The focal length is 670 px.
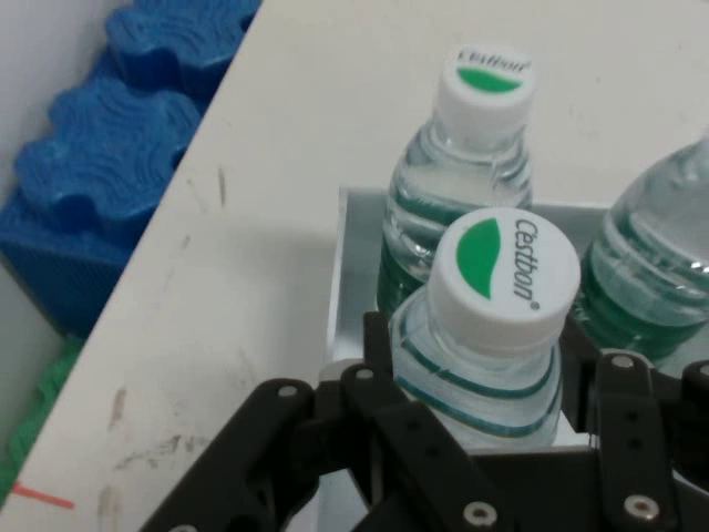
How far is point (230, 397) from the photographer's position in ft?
1.183

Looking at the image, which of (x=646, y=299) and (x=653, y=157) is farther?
(x=653, y=157)

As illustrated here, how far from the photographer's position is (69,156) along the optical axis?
1.581 feet

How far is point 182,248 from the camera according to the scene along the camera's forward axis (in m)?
0.411

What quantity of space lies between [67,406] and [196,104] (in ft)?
0.874

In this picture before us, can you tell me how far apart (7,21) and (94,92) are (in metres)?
0.073

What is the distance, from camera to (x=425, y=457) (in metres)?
0.109

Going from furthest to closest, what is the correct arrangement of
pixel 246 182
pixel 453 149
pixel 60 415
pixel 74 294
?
pixel 74 294 → pixel 246 182 → pixel 60 415 → pixel 453 149

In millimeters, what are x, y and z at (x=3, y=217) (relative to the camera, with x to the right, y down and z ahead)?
(-260, -35, 500)

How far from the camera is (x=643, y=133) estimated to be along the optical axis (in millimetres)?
478

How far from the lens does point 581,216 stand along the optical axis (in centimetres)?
33.9

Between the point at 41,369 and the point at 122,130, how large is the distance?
25.9 cm

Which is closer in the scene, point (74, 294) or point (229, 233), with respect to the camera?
point (229, 233)

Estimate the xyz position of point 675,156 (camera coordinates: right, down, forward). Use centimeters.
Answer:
(11.9, -4.0, 25.1)

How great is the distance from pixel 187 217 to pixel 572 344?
30.5cm

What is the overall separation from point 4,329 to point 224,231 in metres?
0.262

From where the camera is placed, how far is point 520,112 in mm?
218

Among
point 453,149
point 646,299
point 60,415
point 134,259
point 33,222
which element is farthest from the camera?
point 33,222

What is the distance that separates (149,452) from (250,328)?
84 millimetres

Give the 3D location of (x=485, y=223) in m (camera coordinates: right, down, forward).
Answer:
(0.031, -0.010, 0.162)

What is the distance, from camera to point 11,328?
567mm

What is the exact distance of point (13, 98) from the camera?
0.499 metres
